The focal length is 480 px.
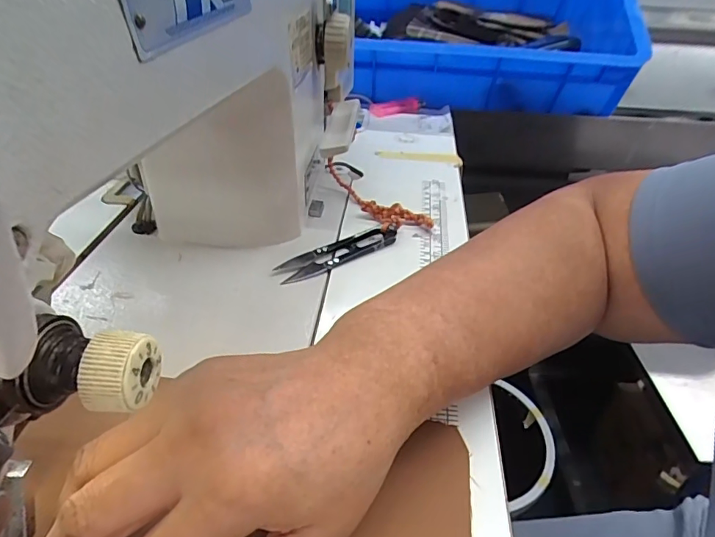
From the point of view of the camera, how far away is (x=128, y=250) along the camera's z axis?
0.366 metres

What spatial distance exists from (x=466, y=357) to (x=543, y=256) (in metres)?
0.092

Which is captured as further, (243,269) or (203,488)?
(243,269)

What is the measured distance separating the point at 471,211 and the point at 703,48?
498 millimetres

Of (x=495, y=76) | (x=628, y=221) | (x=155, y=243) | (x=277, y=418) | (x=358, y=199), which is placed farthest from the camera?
(x=495, y=76)

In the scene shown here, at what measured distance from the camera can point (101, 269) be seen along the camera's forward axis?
346 millimetres

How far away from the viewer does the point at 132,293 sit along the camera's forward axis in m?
0.327

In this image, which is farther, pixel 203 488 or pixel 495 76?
pixel 495 76

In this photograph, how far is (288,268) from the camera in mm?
354

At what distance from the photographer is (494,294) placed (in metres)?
0.254

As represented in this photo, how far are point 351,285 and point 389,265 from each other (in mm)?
35

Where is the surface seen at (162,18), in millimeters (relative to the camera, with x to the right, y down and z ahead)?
(-65, -83, 162)

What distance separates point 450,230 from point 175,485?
34.9 cm

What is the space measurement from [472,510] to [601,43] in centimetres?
69.0

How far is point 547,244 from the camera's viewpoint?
28.5 centimetres

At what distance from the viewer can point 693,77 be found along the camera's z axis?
0.809m

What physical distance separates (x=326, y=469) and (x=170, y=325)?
0.173 m

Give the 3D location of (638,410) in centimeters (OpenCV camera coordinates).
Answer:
(50.1, 25.3, 83.8)

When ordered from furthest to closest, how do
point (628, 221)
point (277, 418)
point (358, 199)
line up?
point (358, 199) > point (628, 221) > point (277, 418)

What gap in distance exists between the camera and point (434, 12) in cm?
79.6

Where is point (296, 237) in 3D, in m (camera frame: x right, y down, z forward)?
(-0.049, -0.025, 0.388)

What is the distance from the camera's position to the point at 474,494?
224 millimetres

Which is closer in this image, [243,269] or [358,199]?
[243,269]
